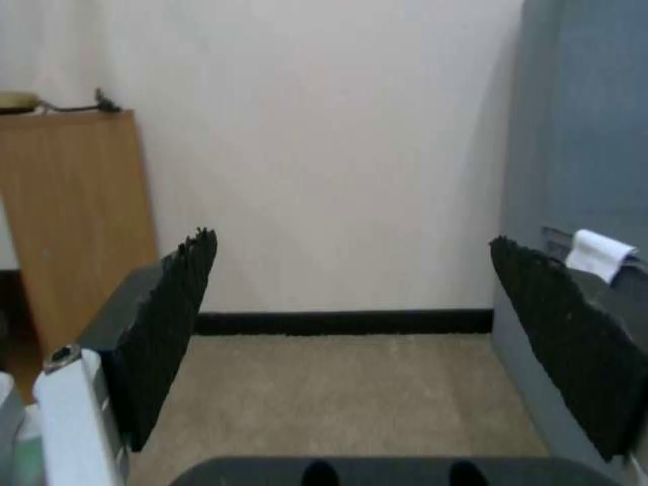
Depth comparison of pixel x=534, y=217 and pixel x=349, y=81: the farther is pixel x=349, y=81.
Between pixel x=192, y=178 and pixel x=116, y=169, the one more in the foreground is pixel x=116, y=169.
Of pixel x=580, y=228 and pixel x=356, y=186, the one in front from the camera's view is pixel x=580, y=228.
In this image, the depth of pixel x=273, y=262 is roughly 821 mm.
